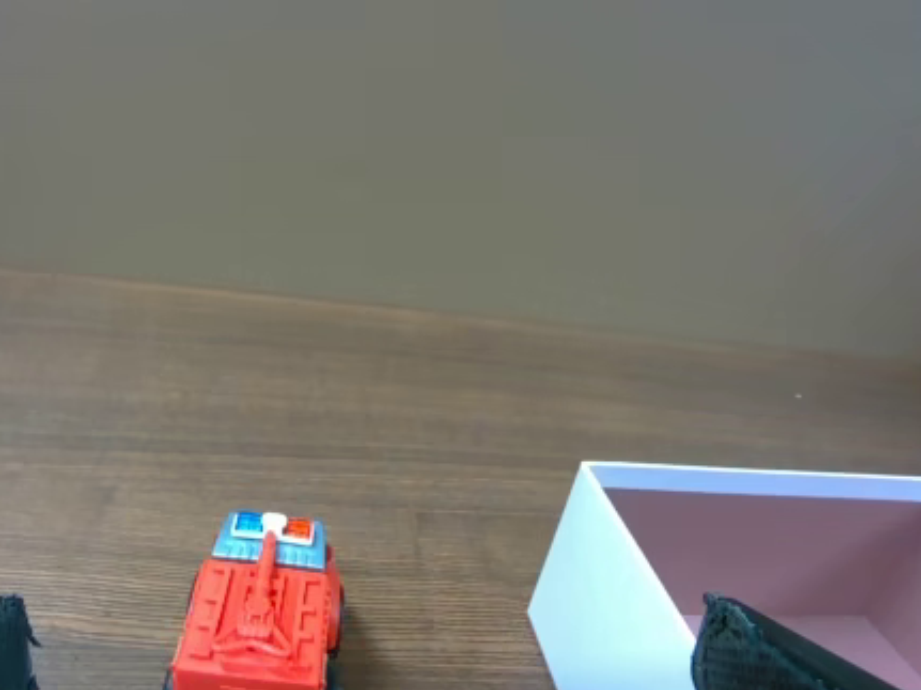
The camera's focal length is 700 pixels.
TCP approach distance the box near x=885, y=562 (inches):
7.4
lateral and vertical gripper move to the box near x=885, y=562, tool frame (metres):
0.249 to the right, 0.149 down
